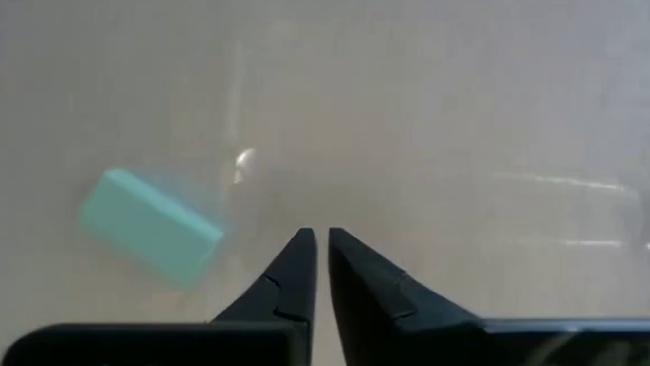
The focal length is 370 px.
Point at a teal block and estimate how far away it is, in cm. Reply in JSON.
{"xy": [140, 217], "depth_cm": 17.1}
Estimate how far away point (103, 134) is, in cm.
18.3
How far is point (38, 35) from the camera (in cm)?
18.1
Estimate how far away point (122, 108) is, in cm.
18.3
